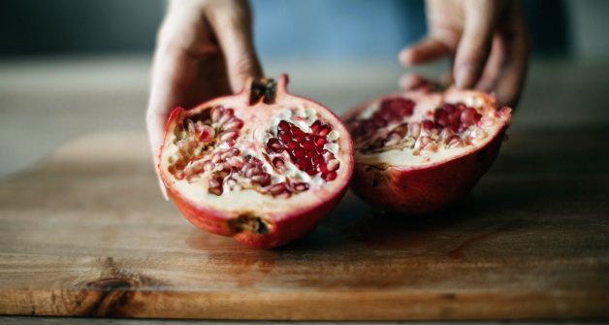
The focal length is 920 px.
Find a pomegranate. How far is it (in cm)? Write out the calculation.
Location: (257, 164)
Endpoints: (158, 166), (352, 162)
Span in pixels = √((352 - 158)² + (166 - 162)²) = 194 px
Actual span ≈ 9.5 cm
Depth = focal length × actual span / span in pixels = 920 × 9.5 / 194 = 45.1 cm
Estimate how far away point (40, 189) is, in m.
0.575
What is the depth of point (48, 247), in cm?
47.2
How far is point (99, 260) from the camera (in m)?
0.454
